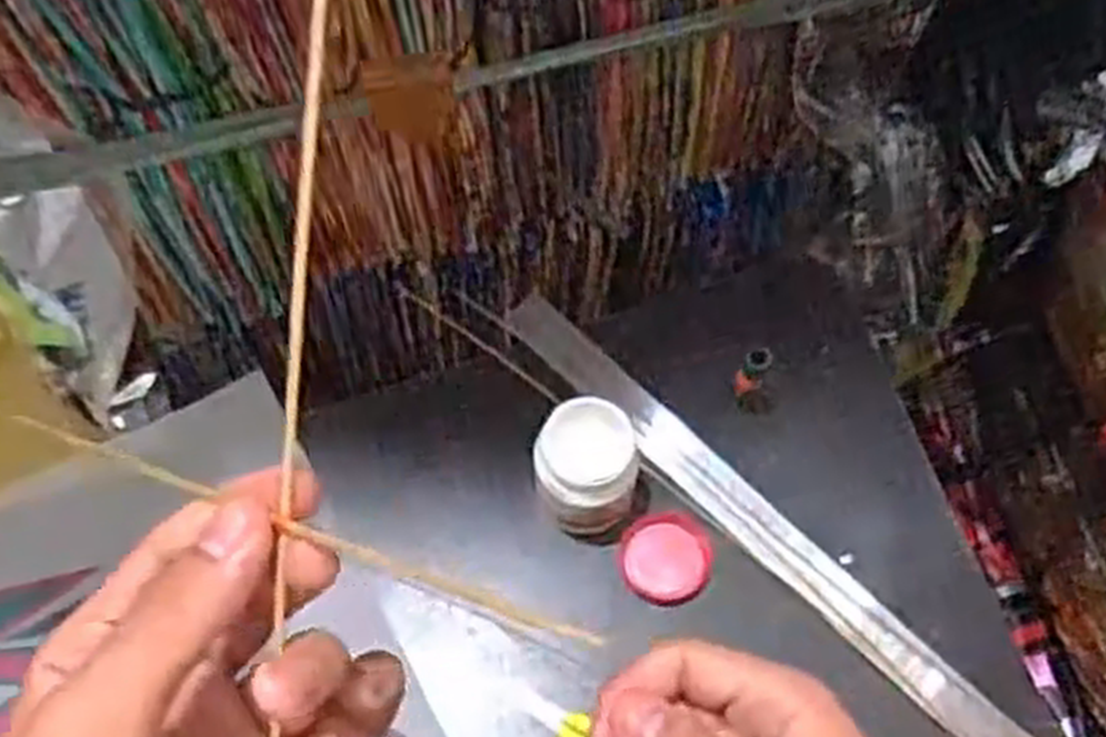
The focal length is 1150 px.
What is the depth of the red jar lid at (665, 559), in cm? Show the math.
Opposite edges: (666, 511), (666, 607)
Actual size ≈ 5.6 cm
Apparent size = 607 - 511 = 96 px
Distance = focal length · actual size / apparent size = 1150 · 5.6 / 96 = 67.1 cm
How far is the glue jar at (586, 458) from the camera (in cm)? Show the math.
Opposite edges: (586, 396), (586, 538)
Actual size ≈ 8.1 cm
Apparent size = 538 - 396 = 142 px
Distance = focal length · actual size / apparent size = 1150 · 8.1 / 142 = 65.6 cm
